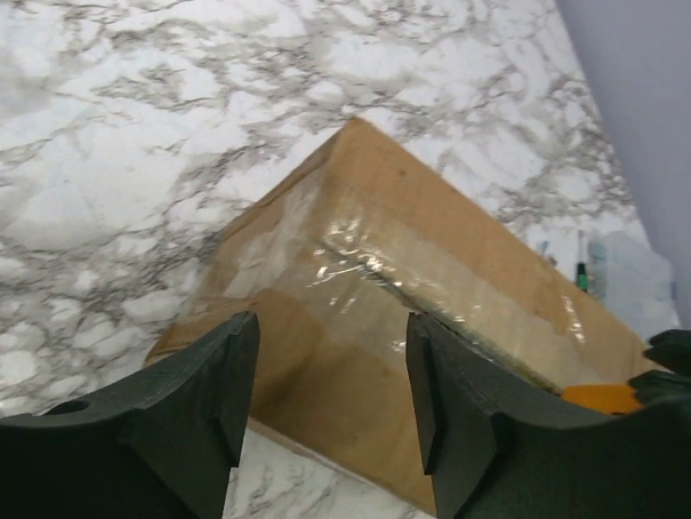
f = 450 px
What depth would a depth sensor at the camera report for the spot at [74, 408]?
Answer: 7.1 cm
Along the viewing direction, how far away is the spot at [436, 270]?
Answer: 19.9 cm
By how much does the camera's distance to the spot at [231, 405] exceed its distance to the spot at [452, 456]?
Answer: 2.7 cm
